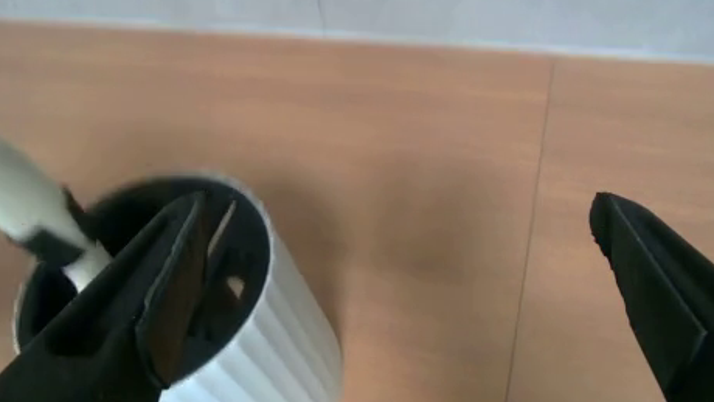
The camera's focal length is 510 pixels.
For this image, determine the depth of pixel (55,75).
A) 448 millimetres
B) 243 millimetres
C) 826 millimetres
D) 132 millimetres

C

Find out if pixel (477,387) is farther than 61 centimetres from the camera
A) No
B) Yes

A

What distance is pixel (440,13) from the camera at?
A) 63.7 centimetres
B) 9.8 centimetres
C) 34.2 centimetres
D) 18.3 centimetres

A

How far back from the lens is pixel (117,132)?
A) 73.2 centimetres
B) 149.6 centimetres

A

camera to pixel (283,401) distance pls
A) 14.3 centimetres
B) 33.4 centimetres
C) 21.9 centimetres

B

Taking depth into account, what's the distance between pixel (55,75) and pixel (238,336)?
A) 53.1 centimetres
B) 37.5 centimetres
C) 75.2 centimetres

C

